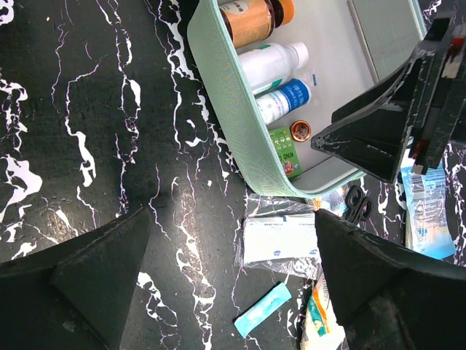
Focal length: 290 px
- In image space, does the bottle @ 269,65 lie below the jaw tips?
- no
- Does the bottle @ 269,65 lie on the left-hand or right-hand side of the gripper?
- right
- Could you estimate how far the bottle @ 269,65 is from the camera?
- about 28.9 cm
